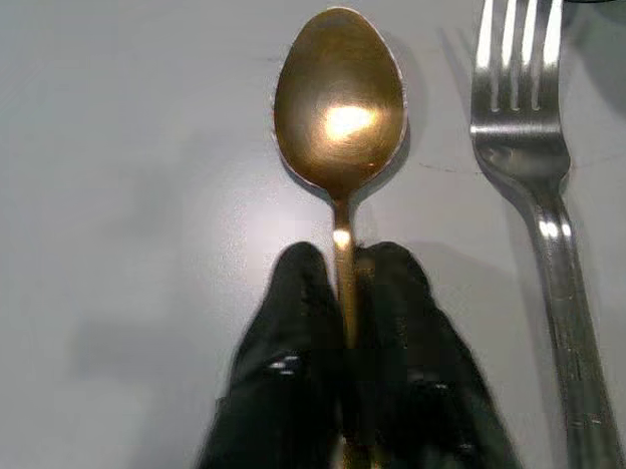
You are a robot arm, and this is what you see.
* **point x=302, y=213 depth (from camera):** 4 inches
* **point x=244, y=348 z distance from camera:** 3 inches
* **nearer of point x=616, y=181 and point x=134, y=132:** point x=616, y=181
* **depth to point x=361, y=68:** 4 inches
* **point x=335, y=65 distance to camera:** 4 inches
